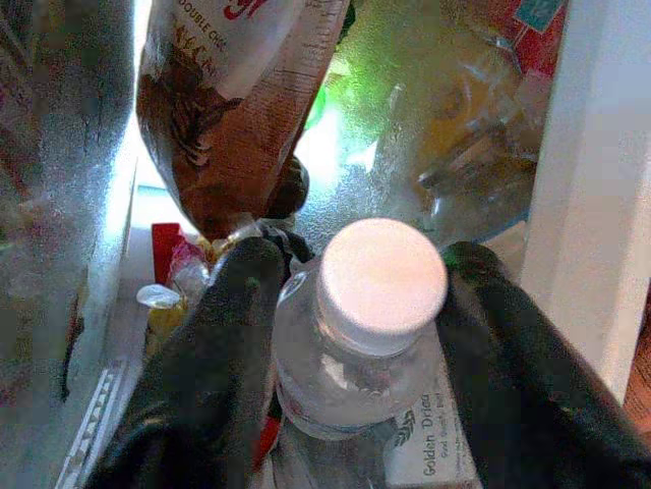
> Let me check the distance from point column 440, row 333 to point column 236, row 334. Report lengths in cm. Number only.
5.1
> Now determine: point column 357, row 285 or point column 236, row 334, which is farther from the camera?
point column 357, row 285
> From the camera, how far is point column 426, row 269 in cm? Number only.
9.0
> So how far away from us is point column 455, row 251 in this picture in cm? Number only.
9.9
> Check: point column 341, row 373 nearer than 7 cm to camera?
no
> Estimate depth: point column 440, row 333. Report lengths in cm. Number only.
9.5
